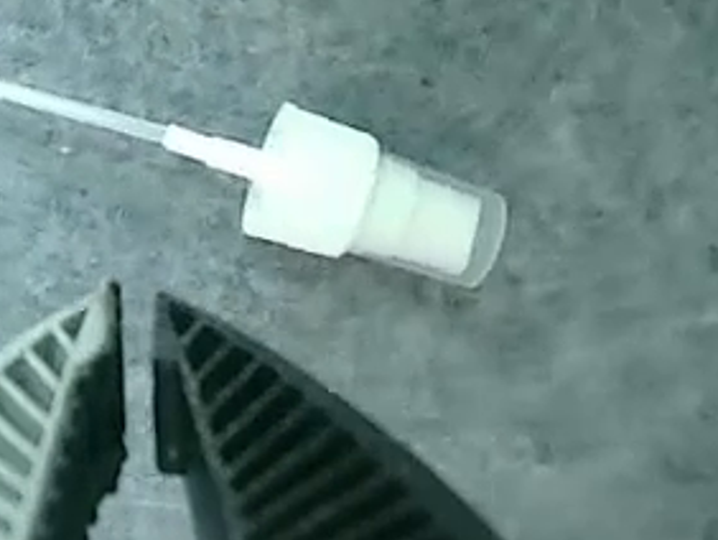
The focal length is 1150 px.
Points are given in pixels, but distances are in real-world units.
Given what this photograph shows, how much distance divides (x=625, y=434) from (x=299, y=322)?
0.208 feet

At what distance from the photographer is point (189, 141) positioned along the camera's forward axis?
19.8 cm

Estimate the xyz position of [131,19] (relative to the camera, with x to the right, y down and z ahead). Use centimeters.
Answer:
(-3.9, -4.3, 19.1)

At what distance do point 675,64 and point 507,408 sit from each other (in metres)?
0.068

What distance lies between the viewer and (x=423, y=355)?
0.693ft

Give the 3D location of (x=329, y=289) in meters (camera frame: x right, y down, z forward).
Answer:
(-0.005, 0.003, 0.207)

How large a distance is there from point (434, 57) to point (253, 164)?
0.036 meters

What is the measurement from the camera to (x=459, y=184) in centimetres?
20.4

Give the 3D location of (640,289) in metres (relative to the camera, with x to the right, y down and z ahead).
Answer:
(0.050, 0.003, 0.212)

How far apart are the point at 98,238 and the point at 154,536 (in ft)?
0.191

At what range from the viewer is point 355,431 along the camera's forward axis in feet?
0.367

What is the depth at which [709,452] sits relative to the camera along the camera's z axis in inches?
8.71

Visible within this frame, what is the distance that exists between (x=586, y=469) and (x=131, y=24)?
0.116 meters

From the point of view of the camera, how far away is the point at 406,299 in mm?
208

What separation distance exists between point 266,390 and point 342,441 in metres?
0.012

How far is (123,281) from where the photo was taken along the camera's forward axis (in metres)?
0.204

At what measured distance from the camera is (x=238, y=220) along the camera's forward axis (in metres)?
0.202

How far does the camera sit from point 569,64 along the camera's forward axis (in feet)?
0.661
